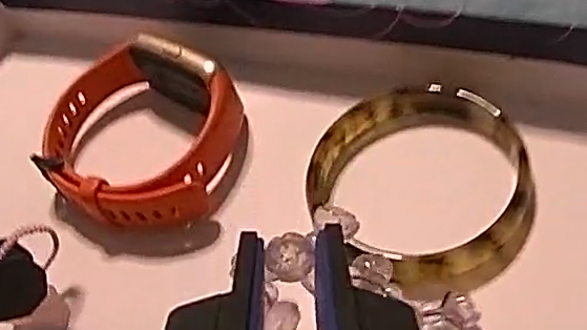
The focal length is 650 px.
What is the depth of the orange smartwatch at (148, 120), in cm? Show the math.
Actual size ≈ 6.1 cm
Edges: (107, 224), (178, 45)
Apparent size = sqrt((178 - 107)^2 + (224 - 45)^2) = 193 px
Distance from the camera = focal length * actual size / apparent size = 650 * 6.1 / 193 = 20.5 cm
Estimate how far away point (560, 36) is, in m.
0.168
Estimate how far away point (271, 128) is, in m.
0.206
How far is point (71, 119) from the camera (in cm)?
21.6
